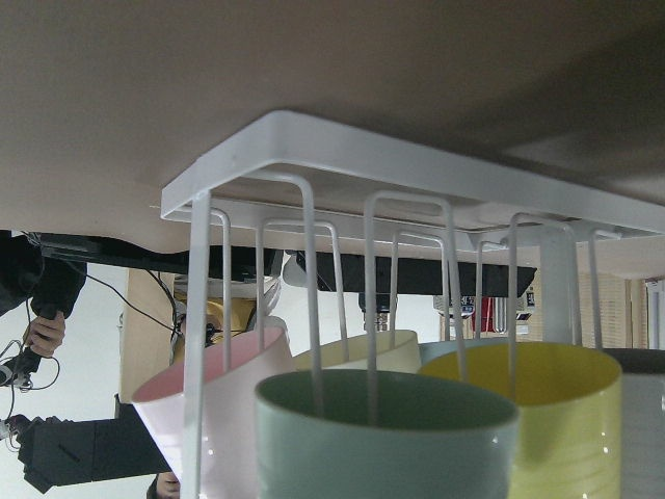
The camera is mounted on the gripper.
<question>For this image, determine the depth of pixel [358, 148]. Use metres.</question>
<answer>0.142 m</answer>
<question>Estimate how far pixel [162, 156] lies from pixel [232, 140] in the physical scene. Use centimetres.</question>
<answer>4.2 cm</answer>
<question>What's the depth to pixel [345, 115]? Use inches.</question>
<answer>5.3 in</answer>
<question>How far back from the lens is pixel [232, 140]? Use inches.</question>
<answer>6.0 in</answer>
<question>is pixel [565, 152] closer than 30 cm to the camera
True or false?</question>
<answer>true</answer>
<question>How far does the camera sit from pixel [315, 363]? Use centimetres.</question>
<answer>15.9 cm</answer>
